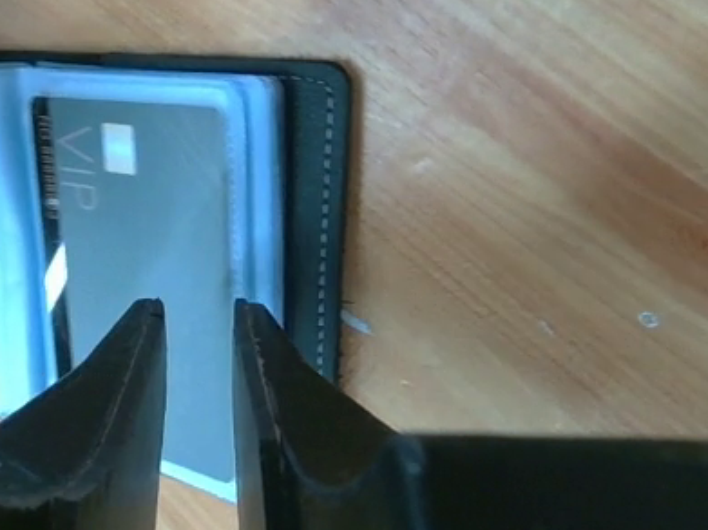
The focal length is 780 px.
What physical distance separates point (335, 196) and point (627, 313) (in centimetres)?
5.4

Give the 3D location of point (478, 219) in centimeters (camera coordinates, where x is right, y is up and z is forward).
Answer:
(2.2, 0.8, 14.8)

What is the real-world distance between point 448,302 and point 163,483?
0.10 metres

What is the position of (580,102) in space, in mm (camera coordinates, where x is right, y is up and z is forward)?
(36, 27, 135)

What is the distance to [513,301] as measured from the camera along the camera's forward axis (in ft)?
0.49

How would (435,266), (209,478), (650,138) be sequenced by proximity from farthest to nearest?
1. (209,478)
2. (435,266)
3. (650,138)

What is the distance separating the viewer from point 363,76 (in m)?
0.15

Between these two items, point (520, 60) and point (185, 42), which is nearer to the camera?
point (520, 60)

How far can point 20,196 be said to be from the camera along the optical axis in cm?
17.7

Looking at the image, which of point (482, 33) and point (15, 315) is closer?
point (482, 33)

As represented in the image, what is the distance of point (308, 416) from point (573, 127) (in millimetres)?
75

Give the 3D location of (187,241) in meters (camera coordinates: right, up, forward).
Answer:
(-0.035, 0.005, 0.160)

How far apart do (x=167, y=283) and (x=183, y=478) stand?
0.05 meters

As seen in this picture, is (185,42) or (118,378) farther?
(185,42)

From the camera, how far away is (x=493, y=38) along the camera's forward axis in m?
0.14

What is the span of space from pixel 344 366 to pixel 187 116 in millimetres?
62

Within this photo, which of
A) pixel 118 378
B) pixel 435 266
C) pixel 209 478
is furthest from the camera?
pixel 209 478

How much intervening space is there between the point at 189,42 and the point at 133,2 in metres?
0.02

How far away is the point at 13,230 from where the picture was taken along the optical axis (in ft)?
0.59

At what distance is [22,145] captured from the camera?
17.3cm

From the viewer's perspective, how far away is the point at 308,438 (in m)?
0.08

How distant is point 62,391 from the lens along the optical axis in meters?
0.09

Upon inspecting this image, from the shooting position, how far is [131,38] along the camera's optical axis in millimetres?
163
